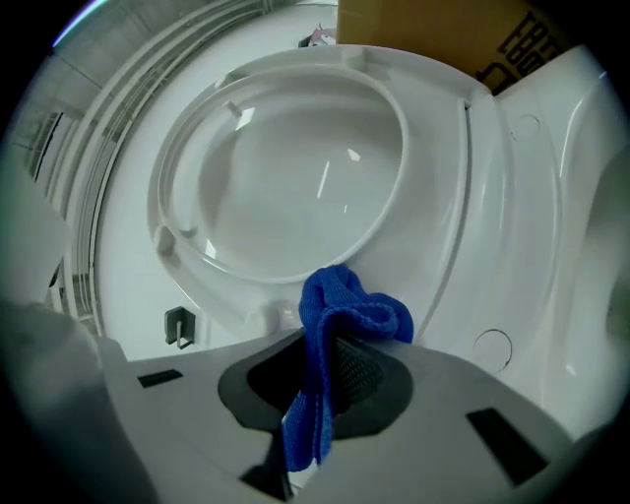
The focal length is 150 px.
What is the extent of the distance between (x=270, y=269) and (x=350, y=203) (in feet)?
0.444

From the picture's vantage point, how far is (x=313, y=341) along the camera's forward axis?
9.1 cm

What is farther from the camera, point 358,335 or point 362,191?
point 362,191

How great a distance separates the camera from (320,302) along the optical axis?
0.102 m

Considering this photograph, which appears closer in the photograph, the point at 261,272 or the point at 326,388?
the point at 326,388

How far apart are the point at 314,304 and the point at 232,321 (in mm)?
109

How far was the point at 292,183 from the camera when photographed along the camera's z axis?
18.3cm

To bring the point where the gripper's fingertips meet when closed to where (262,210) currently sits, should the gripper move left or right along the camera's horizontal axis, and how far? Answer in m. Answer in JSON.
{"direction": "left", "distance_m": 0.073}

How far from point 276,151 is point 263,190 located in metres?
0.062

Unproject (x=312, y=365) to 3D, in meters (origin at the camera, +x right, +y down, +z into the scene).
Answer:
(-0.005, 0.078, 0.088)

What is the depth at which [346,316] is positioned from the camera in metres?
0.087

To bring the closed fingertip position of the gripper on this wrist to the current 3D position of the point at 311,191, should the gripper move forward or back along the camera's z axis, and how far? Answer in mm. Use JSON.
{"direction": "forward", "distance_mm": 72}

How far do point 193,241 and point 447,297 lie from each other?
0.369 metres

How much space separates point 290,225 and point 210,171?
0.651 ft

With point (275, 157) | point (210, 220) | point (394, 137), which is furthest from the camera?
point (210, 220)

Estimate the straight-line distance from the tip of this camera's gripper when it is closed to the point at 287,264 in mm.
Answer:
98

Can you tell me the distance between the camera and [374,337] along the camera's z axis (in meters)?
0.083

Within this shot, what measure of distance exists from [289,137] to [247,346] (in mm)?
245

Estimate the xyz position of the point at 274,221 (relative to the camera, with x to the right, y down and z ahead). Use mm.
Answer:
(-61, -42, 192)

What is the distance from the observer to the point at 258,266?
7.84 inches

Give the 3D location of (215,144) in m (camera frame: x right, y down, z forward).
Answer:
(-0.198, -0.207, 0.209)

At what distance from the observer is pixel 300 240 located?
0.185 metres

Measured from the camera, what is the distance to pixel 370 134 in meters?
0.155

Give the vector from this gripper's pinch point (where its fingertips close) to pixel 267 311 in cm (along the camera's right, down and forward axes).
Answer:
(-4.1, 0.1, 2.0)

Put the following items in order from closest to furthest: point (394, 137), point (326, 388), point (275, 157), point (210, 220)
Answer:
point (326, 388) → point (394, 137) → point (275, 157) → point (210, 220)

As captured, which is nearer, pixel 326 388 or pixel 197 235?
pixel 326 388

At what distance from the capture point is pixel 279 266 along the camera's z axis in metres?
0.193
